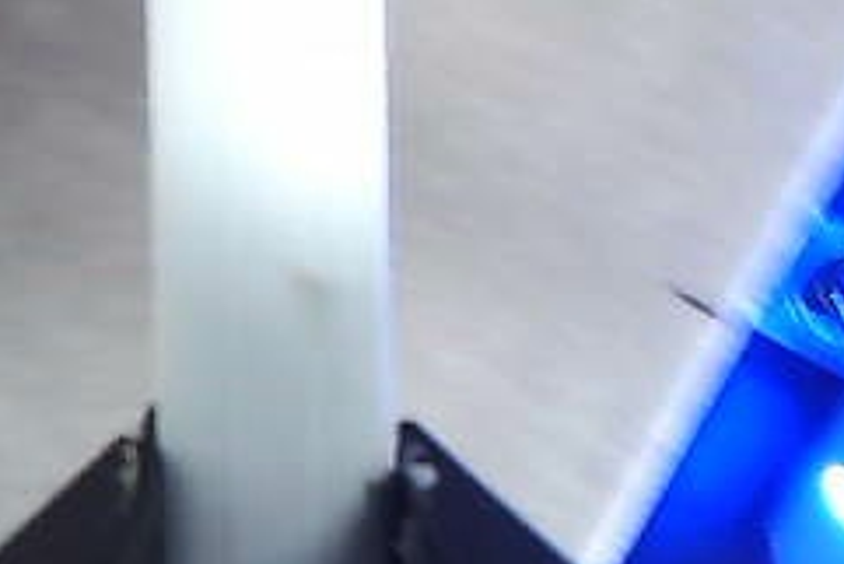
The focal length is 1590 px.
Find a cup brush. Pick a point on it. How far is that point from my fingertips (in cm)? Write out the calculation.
Where the fingertips would meet: at (287, 538), depth ~ 12.3 cm
Cup brush: at (260, 15), depth ~ 11.3 cm
Forward = object depth - fingertip depth = 11.3 - 12.3 = -1.0 cm
Right of the fingertips ~ -0.2 cm
Down from the fingertips ~ -4.0 cm
Distance = sqrt(forward**2 + right**2 + down**2) = sqrt((-1.0)**2 + (-0.2)**2 + (-4.0)**2) = 4.1 cm
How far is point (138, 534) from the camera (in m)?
0.112
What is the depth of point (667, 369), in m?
0.272
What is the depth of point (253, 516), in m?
0.113
